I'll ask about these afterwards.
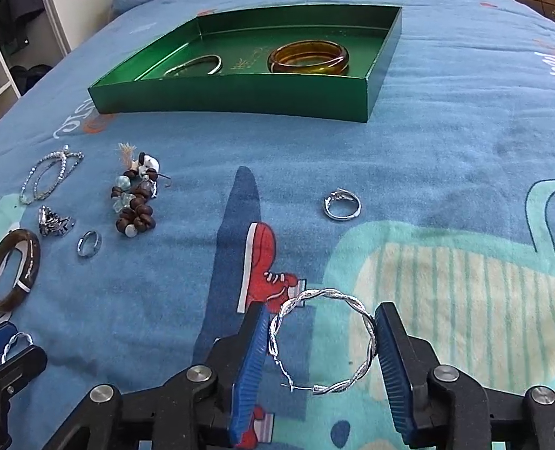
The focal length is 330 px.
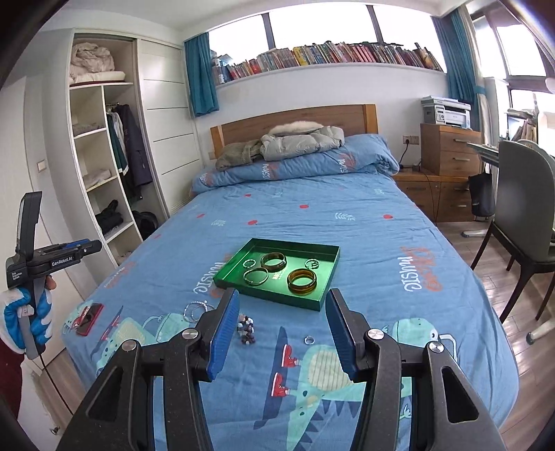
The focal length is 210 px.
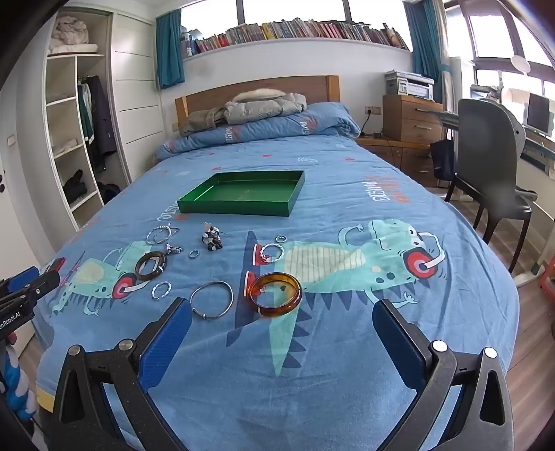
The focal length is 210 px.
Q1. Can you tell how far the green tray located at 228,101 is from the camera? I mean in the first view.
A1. 24.9 centimetres

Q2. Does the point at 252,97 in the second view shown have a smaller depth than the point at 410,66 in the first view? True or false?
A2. False

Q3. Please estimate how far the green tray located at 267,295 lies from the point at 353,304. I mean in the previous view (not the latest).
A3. 20.1 centimetres

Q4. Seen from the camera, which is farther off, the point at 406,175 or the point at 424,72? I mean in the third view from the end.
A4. The point at 424,72

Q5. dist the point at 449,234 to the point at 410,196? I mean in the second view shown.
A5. 48.0 centimetres

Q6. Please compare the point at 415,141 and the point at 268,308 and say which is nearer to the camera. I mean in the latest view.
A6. The point at 268,308

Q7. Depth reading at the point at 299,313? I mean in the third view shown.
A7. 26.7 centimetres

